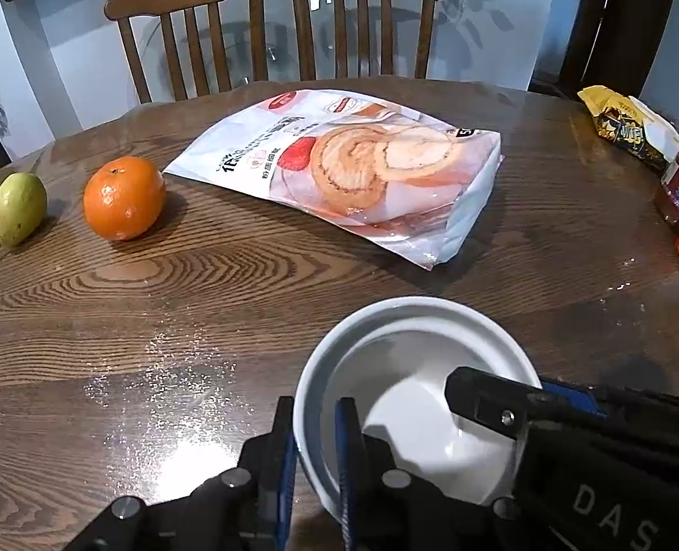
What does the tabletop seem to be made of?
Dark brown grained wood
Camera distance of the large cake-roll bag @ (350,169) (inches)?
7.5
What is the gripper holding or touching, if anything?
It seems to be gripping the rim of a white bowl
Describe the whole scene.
A dark gripper reaches over a brown table toward a white bowl in the foreground. Behind it lie a large printed food package, an orange fruit and a green fruit, with a yellow and black packet near the right edge. The back of a slatted chair stands at the far side of the table.
